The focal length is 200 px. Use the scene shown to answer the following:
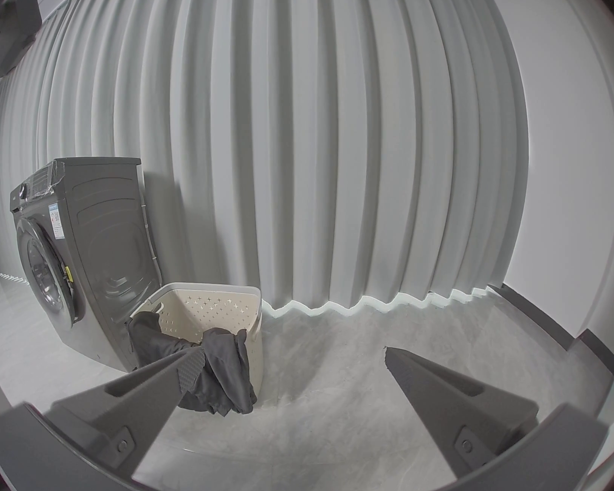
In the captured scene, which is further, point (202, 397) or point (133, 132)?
point (133, 132)

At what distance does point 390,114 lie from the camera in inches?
31.89

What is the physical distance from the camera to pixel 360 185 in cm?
86.8

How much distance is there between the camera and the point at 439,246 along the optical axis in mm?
986

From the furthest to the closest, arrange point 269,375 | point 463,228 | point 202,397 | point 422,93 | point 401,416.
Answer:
point 463,228, point 422,93, point 269,375, point 401,416, point 202,397

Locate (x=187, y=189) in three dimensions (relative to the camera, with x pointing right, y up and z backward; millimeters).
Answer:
(-556, 267, -811)

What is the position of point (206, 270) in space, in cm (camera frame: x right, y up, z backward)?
(-53.4, -13.5, -96.9)

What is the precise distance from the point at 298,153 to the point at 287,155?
5.1 centimetres

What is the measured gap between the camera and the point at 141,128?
2.218 feet

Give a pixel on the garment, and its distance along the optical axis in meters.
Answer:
(222, 372), 0.375 meters

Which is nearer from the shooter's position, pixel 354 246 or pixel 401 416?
pixel 401 416

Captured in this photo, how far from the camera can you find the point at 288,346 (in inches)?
32.29

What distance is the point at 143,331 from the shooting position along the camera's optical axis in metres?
0.388

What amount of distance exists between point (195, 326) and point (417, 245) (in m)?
1.172

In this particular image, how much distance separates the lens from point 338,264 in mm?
1026

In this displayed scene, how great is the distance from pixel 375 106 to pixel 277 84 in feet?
1.490

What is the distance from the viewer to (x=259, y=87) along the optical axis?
720 millimetres

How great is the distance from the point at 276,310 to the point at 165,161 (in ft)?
3.256
